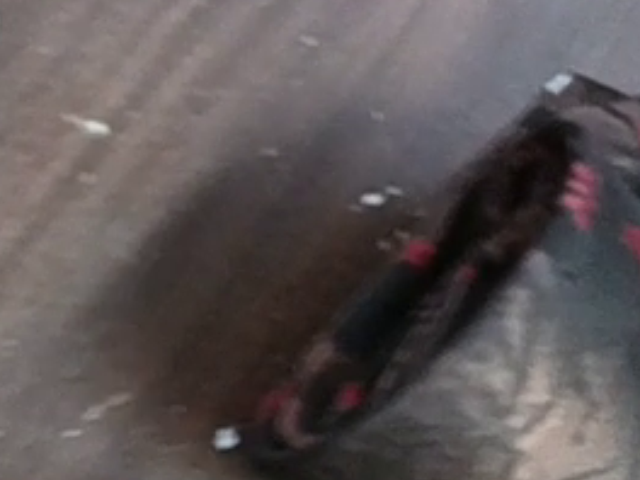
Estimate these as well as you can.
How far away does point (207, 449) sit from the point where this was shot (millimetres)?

Approximately 124 mm

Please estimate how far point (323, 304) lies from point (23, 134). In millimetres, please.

Approximately 58 mm

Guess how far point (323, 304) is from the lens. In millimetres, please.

Approximately 140 mm

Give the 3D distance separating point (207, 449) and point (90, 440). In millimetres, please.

Approximately 19 mm

